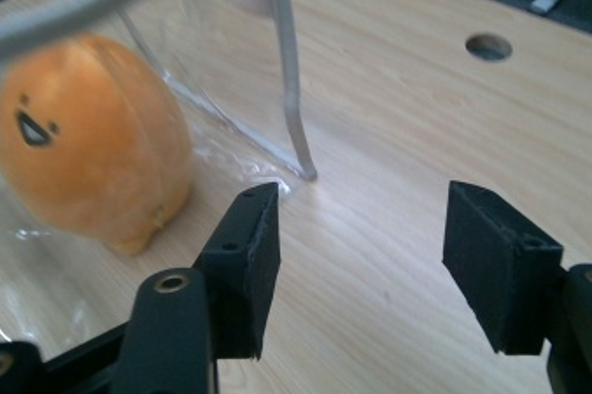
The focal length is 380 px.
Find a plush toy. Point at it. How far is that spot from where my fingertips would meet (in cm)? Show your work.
Where the fingertips would meet: pixel (360, 205), depth ≈ 11.2 cm
Plush toy: pixel (91, 146), depth ≈ 21.0 cm
Ahead = object depth − fingertip depth = 21.0 − 11.2 = 9.8 cm
Right of the fingertips ≈ -14.1 cm
Down from the fingertips ≈ -2.7 cm
Total distance = √(ahead² + right² + down²) = √(9.8² + (-14.1)² + (-2.7)²) = 17.4 cm
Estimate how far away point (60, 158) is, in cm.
21.0
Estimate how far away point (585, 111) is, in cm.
35.7
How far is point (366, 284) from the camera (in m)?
0.270
